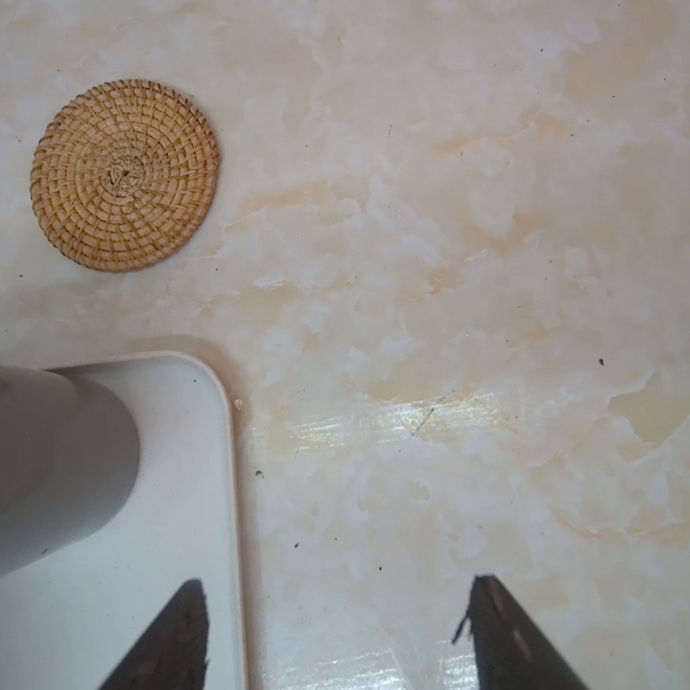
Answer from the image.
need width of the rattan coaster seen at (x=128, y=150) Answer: Around 0.107 m across.
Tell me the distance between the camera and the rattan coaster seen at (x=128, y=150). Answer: 0.269 m, roughly.
